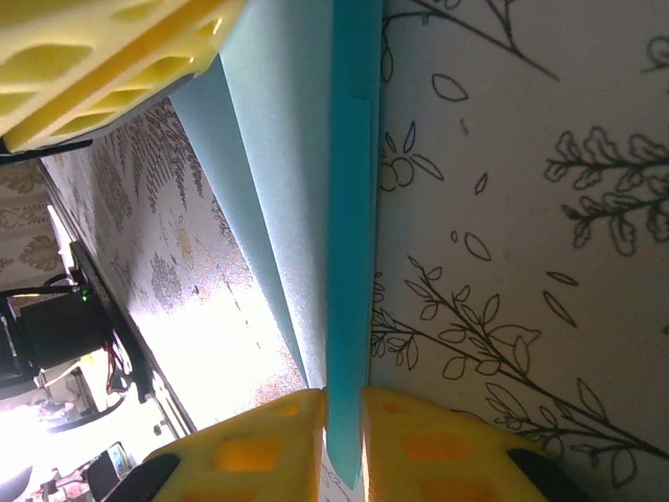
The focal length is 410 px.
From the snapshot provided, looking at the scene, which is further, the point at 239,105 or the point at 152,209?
the point at 152,209

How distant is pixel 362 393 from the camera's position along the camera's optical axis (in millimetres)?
87

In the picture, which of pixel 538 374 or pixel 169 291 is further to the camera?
pixel 169 291

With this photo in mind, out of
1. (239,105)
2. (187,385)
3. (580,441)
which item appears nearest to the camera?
(580,441)

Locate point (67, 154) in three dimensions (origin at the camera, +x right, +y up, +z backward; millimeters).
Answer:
(-228, 81, -341)

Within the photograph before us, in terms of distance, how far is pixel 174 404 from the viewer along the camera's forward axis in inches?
11.44

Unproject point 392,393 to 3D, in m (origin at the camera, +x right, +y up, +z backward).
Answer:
(0.011, -0.030, -0.085)

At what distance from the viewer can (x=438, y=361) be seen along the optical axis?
0.076m

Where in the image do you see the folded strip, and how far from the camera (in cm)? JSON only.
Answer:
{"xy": [350, 209], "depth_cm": 7.6}

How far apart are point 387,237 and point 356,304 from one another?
1.6 cm

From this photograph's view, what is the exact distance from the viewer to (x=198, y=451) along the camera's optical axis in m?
0.064

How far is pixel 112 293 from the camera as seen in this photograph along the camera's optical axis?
1.196ft

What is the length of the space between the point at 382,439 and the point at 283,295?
1.94 inches

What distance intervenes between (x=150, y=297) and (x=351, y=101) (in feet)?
0.727

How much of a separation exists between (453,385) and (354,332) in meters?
0.022

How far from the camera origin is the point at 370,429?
0.235 feet

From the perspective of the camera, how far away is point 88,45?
49 millimetres

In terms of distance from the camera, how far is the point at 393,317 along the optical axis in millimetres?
82
